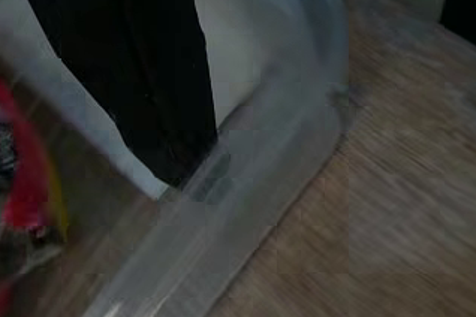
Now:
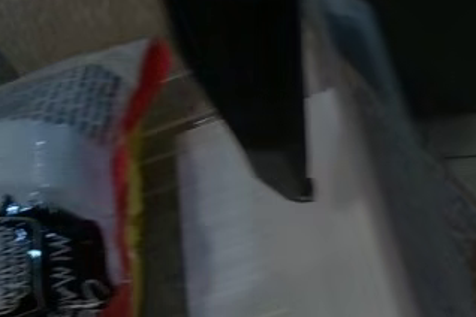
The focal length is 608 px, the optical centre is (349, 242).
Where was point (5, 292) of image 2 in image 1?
moved
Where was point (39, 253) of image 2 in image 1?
moved
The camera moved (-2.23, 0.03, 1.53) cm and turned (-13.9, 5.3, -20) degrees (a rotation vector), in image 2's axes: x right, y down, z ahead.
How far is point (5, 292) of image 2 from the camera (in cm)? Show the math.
In image 1: it moved, so can't triangulate
Depth by eye ≈ 11.1 cm
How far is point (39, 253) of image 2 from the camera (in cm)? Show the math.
In image 1: it moved, so can't triangulate
Depth by eye ≈ 11.7 cm
